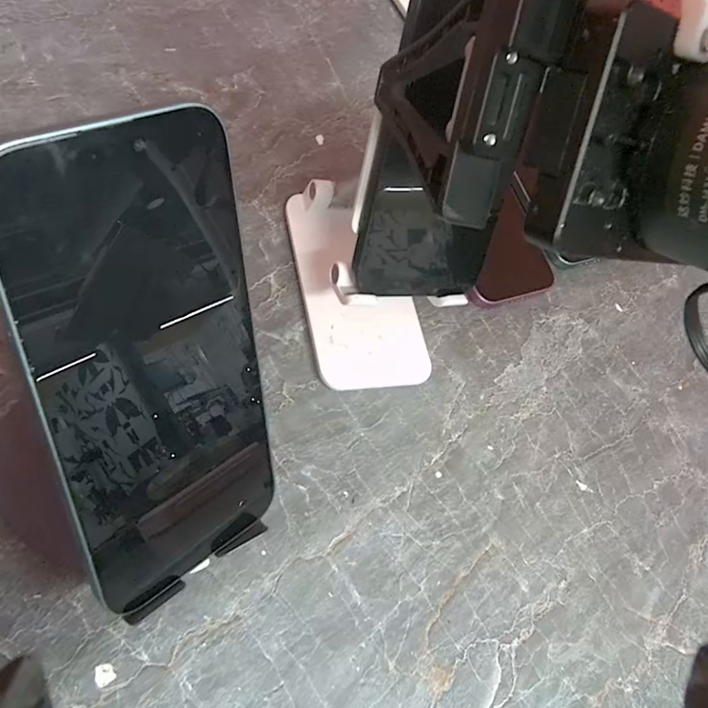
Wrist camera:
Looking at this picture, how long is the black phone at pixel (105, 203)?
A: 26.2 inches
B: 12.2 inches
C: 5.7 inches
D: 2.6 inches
C

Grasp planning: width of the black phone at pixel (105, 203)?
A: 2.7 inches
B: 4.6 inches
A

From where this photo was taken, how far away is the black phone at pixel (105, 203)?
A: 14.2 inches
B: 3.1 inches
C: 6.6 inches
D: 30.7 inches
C

